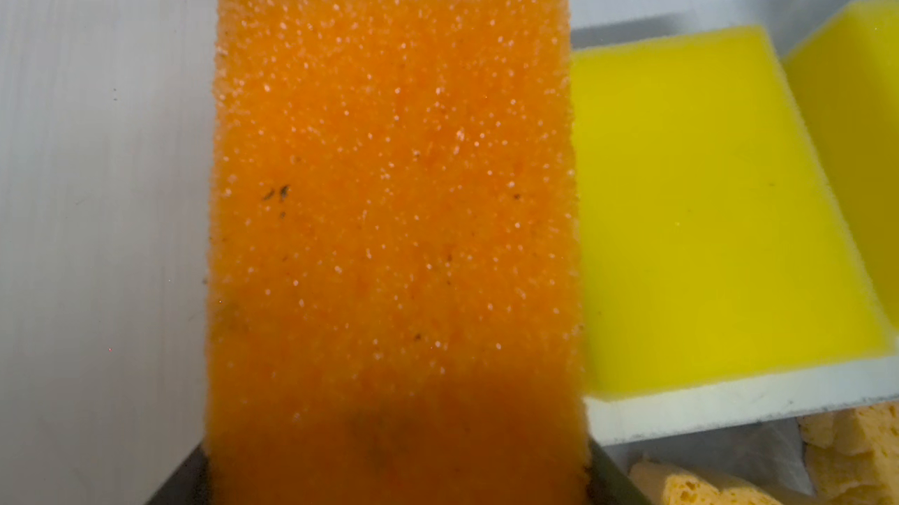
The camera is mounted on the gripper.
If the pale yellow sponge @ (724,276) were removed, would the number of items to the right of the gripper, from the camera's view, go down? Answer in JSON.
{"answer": "yes"}
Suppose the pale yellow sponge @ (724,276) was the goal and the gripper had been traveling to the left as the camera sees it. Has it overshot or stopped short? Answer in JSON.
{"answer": "overshot"}
